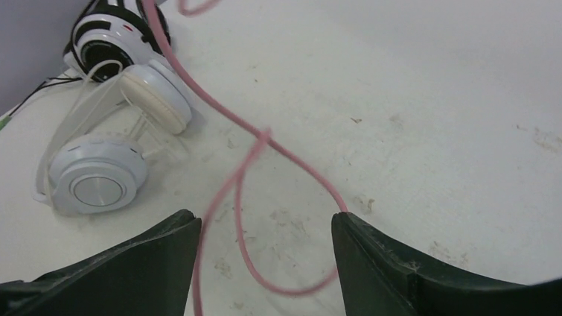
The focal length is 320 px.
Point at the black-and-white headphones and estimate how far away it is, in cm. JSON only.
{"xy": [112, 33], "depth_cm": 37.7}
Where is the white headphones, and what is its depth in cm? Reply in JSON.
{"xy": [92, 169], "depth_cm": 28.8}
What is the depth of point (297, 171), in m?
0.314
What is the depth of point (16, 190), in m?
0.400
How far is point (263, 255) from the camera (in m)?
0.276
